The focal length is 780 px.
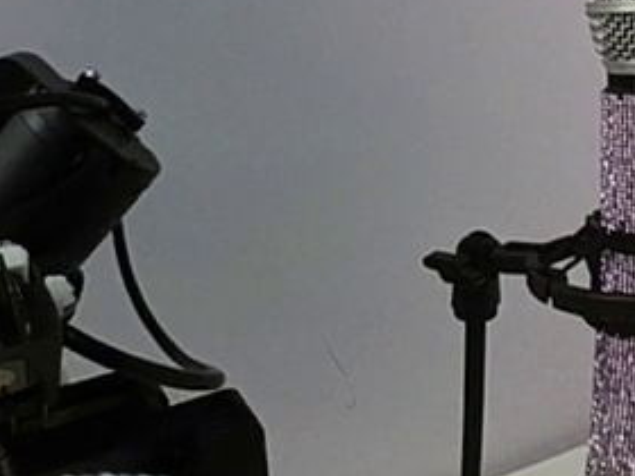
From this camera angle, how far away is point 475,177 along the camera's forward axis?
2.025 ft

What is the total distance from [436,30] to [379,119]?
0.082 meters

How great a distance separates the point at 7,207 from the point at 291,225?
1.122 feet

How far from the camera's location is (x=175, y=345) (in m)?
0.505

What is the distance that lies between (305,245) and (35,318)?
0.433 meters

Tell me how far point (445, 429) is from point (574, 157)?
26.2cm

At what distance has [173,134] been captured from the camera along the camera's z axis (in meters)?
0.517

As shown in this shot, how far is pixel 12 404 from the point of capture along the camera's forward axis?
0.180m

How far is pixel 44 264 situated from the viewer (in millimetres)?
240

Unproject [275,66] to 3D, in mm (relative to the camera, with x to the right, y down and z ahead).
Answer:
(-29, -119, 533)

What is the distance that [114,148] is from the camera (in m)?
0.235

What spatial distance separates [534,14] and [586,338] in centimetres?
30.7

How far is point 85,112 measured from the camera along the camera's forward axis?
238 millimetres

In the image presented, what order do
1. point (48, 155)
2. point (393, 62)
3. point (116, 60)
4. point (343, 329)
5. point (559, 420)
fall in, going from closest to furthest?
point (48, 155)
point (116, 60)
point (393, 62)
point (343, 329)
point (559, 420)

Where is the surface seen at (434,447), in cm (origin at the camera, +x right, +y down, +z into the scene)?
(10.3, 18.6, 66.9)

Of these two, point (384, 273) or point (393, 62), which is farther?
point (384, 273)

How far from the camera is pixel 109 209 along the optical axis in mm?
246

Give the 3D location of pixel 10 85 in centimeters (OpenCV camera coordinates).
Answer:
(-9.9, -4.8, 23.4)

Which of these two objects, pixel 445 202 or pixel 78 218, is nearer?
pixel 78 218

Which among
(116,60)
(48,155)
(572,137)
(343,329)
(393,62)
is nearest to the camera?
(48,155)

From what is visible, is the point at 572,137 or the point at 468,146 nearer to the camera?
the point at 468,146

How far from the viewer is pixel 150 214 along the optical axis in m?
0.525

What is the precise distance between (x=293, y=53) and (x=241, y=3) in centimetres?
5.2
